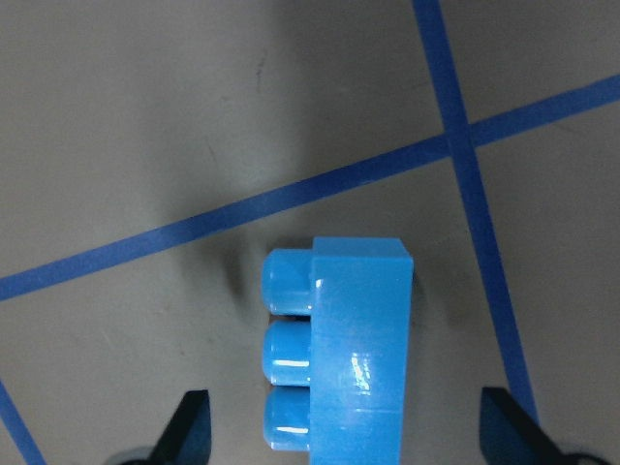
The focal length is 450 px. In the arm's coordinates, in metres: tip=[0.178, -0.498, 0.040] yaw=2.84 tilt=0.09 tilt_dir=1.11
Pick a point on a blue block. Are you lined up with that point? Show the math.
Blue block: at (334, 365)
Spot straight below the gripper: (344, 368)
Gap right in the image ~ -0.004 m
Gap up in the image ~ 0.002 m
Image right, in the arm's axes = (cos(yaw), sin(yaw)) = (cos(2.84), sin(2.84)) = (-0.955, 0.297)
Image up, in the arm's axes = (-sin(yaw), cos(yaw)) = (-0.297, -0.955)
Move = gap right * image right + gap up * image up = -0.004 * (-0.955, 0.297) + 0.002 * (-0.297, -0.955) = (0.003, -0.003) m
New position = tip + move = (0.178, -0.498) + (0.003, -0.003) = (0.181, -0.501) m
Distance to move = sqrt(0.003**2 + (-0.003)**2) = 0.004 m
Lined up (within 0.02 m)? 0.004 < 0.02, so yes
